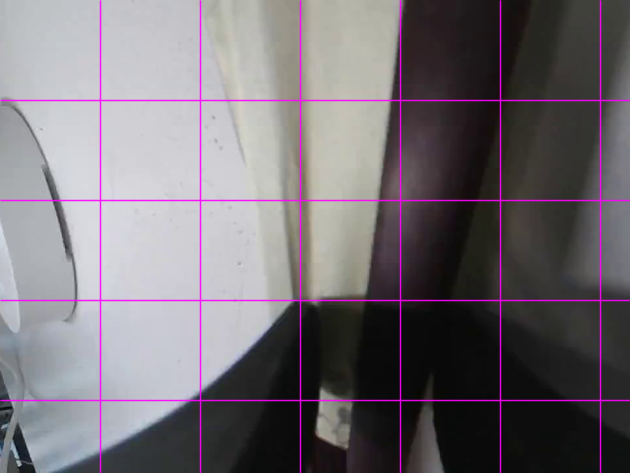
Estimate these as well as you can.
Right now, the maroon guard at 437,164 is 52 millimeters from the gripper tips.
